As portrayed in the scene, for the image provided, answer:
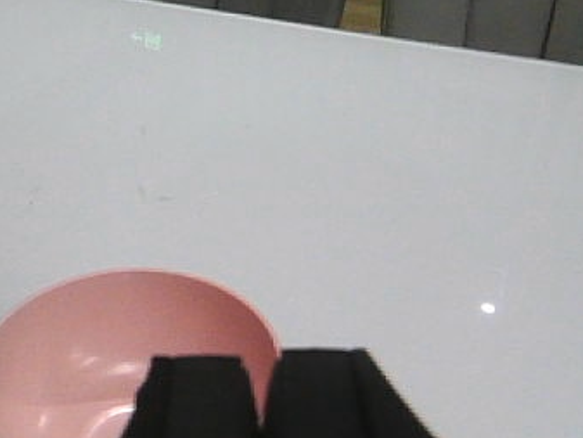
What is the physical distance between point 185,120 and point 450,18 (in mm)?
699

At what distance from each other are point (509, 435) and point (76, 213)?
0.306 metres

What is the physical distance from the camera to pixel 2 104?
70.2cm

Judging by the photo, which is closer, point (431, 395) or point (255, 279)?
point (431, 395)

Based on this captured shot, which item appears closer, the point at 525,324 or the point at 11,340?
the point at 11,340

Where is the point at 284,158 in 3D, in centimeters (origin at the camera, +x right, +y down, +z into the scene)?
(-0.5, -4.7, 66.2)

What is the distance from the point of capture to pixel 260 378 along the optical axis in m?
0.394

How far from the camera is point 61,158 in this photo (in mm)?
633

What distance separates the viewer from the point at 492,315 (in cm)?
51.6

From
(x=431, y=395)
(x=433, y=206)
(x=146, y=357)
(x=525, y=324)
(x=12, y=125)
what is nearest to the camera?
(x=146, y=357)

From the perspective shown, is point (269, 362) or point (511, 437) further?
point (511, 437)

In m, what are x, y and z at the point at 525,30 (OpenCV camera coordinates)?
(0.353, -0.286, 1.310)

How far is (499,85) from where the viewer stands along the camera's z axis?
2.665ft

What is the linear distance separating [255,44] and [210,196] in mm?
303

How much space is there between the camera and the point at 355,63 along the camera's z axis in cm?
83.7

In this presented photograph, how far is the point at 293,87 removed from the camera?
0.778m

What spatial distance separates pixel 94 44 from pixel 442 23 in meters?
0.626

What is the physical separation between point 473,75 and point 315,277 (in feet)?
1.257

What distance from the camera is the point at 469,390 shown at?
46.1cm

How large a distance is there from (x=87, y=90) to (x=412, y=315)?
37.9 cm

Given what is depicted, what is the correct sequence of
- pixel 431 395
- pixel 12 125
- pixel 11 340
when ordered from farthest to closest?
pixel 12 125 → pixel 431 395 → pixel 11 340

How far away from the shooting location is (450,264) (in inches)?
21.95

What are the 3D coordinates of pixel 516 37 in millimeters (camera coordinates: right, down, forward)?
(341, -277, 1314)
